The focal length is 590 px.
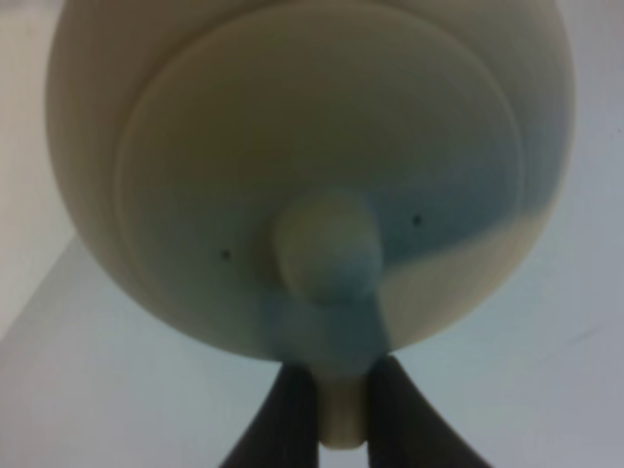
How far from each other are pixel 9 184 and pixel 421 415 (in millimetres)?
278

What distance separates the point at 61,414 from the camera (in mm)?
575

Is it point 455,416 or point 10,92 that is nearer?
point 10,92

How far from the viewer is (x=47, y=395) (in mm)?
572

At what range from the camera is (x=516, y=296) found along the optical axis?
0.387 m

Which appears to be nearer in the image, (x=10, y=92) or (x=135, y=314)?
(x=10, y=92)

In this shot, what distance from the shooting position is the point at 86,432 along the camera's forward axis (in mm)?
571

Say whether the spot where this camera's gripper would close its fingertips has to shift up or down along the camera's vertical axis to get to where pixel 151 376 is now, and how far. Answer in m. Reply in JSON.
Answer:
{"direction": "down", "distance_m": 0.092}

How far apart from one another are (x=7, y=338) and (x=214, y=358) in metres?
0.218

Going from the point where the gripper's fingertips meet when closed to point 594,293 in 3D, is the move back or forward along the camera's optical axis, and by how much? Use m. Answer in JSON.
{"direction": "forward", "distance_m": 0.246}

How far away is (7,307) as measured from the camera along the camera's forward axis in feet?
1.635

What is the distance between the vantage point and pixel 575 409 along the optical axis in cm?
41.5

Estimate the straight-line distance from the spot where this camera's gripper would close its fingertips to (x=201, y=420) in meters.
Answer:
0.425

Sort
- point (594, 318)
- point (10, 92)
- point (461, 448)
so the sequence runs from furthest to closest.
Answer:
point (594, 318) → point (10, 92) → point (461, 448)

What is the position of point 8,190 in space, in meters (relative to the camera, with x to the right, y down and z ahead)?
(-0.158, -0.023, 0.309)

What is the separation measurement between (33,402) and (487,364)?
432 millimetres

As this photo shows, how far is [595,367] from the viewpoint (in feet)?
1.289

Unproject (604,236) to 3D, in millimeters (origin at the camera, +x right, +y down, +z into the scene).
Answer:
(167, 1, 345)

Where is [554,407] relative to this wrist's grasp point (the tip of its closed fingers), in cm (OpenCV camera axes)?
(16.6, 9.1, 30.0)

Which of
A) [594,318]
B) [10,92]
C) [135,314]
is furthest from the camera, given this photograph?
[135,314]

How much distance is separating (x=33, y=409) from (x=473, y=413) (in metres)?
0.419

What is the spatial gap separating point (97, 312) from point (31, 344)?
92 millimetres

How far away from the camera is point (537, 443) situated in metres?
0.441

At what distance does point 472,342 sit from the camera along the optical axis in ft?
1.374

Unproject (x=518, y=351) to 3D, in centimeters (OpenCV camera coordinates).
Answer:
(13.9, 7.9, 40.9)

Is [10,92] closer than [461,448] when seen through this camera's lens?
No

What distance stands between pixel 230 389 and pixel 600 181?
1.045ft
